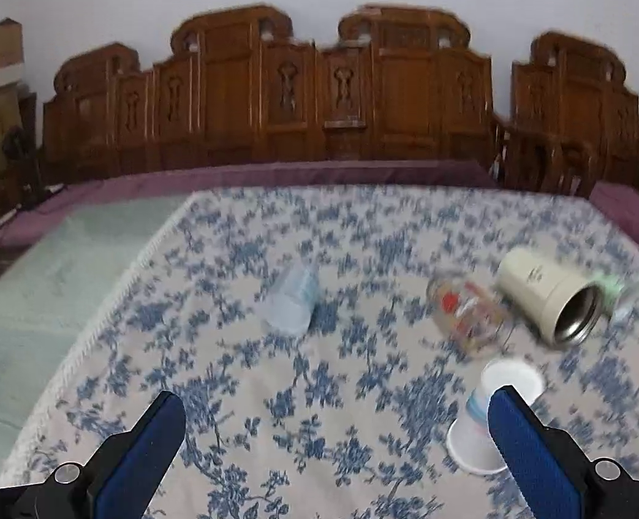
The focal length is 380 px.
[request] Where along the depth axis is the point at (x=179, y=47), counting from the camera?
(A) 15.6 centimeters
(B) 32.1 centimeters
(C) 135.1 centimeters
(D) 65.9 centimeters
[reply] (C)
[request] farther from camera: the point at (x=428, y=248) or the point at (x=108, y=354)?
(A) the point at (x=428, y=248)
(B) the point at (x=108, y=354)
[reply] (A)
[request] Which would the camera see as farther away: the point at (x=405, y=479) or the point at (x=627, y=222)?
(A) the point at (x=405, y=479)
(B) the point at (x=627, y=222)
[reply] (B)
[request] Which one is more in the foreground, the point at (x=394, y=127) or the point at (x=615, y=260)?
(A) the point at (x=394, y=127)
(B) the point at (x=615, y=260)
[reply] (B)
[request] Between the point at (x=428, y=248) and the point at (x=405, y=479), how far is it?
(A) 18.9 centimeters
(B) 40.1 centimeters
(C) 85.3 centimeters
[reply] (B)
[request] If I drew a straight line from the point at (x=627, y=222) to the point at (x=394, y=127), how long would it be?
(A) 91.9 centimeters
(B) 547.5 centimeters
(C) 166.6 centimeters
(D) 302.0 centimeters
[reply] (A)
